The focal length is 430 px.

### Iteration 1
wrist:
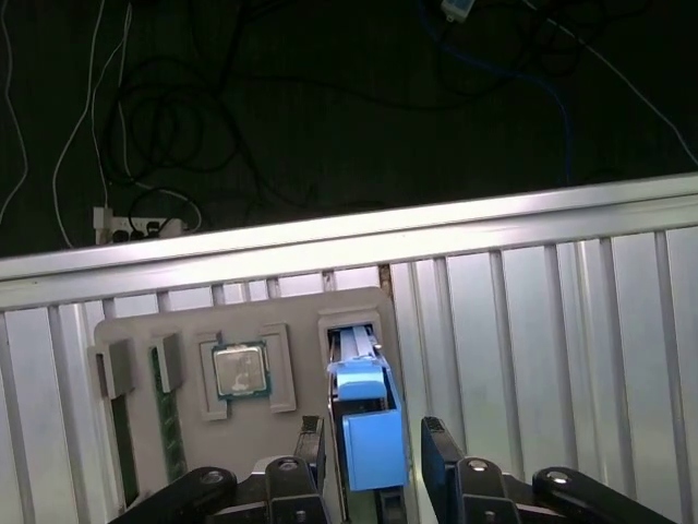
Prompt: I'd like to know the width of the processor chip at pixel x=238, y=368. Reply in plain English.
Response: From the image, the width of the processor chip at pixel x=238, y=368 is estimated at 36 mm.


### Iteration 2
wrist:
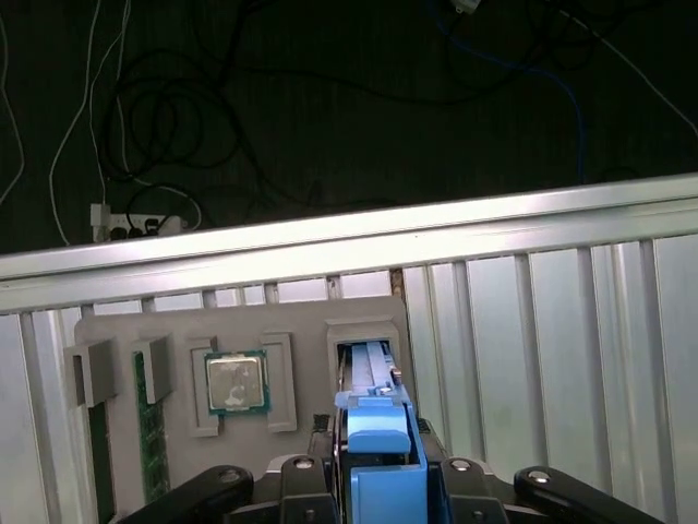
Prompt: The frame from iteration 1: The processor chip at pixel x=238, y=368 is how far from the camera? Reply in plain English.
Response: The processor chip at pixel x=238, y=368 sits 287 mm from the camera.

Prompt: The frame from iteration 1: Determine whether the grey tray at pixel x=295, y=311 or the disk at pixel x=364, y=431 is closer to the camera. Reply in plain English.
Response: Comparing the grey tray at pixel x=295, y=311 and the disk at pixel x=364, y=431, the smaller distance from the camera belongs to the disk.

